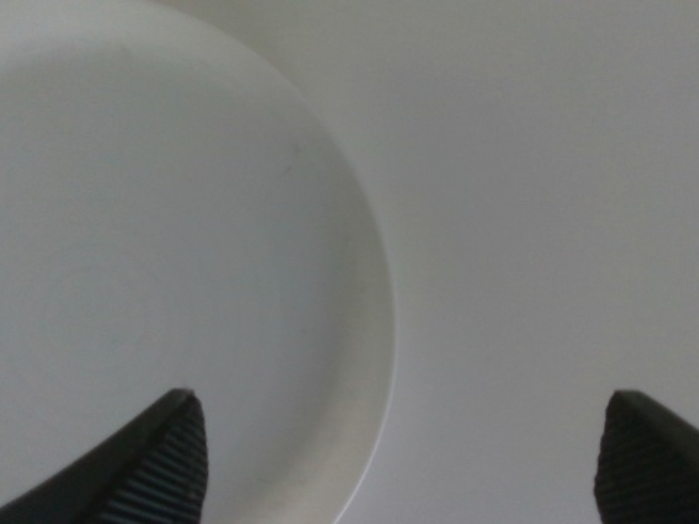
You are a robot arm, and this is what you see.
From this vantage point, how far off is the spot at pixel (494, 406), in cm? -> 20.6 cm
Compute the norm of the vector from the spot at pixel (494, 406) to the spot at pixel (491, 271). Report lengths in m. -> 0.043 m
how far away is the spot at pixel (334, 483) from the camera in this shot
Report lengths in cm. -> 20.8 cm
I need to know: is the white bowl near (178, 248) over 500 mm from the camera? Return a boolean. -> false
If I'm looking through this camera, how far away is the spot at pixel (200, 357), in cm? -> 20.9 cm
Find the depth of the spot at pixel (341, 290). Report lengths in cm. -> 20.3 cm
